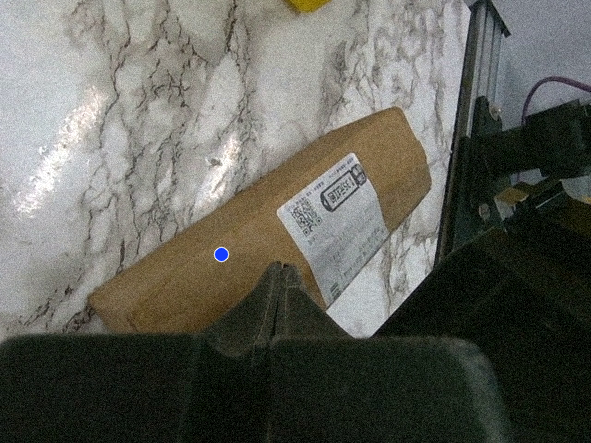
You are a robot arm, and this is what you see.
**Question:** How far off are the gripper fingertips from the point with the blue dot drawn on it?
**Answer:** ~29 millimeters

